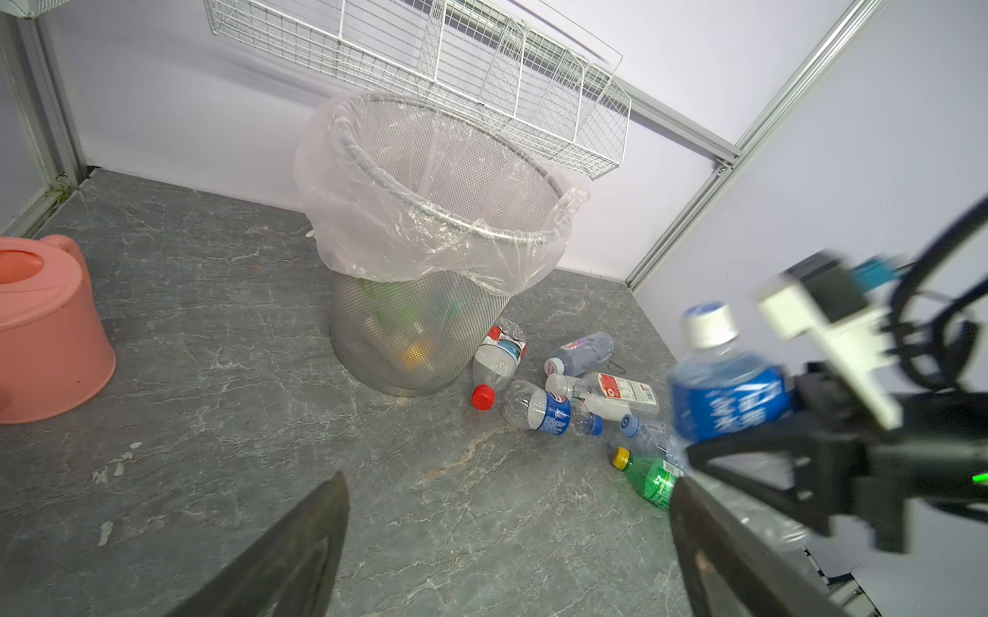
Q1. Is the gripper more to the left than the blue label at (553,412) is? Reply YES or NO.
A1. YES

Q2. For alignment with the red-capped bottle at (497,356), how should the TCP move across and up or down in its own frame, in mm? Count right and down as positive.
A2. (2, 222)

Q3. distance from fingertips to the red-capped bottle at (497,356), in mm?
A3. 447

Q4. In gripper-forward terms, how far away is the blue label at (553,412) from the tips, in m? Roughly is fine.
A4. 0.32

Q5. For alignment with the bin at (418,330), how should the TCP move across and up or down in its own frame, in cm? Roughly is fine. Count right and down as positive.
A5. (-9, 11)

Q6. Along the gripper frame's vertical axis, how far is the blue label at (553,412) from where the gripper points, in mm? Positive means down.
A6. 267

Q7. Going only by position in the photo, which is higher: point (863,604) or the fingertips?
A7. the fingertips

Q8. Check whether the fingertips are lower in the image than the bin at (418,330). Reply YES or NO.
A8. YES

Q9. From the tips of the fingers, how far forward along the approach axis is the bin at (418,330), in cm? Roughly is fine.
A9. 27

